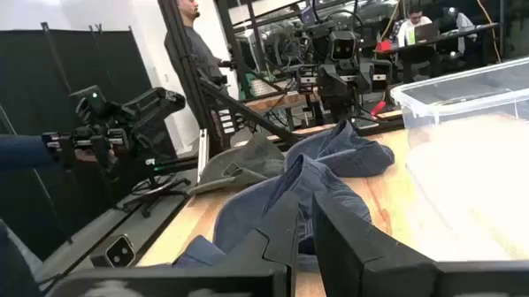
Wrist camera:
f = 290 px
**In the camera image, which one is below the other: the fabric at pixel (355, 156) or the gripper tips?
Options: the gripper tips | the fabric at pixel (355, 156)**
the gripper tips

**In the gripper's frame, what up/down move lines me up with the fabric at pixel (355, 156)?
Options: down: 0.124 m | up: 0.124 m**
down: 0.124 m

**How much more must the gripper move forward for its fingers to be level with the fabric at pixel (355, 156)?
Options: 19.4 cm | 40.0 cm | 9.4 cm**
40.0 cm

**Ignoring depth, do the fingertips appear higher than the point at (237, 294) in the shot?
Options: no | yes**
yes

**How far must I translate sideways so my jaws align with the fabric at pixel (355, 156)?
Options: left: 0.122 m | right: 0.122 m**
right: 0.122 m

